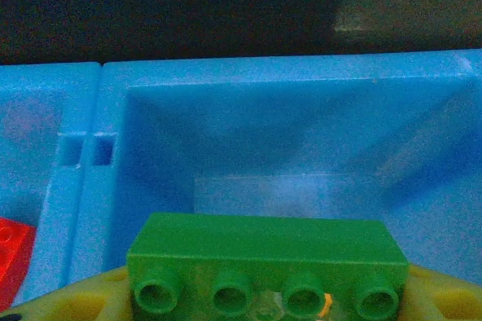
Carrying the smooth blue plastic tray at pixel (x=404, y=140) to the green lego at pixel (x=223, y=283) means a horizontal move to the left in the frame.
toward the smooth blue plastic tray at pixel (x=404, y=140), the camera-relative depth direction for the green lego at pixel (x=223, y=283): farther
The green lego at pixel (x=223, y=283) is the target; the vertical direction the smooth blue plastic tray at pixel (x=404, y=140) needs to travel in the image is down.
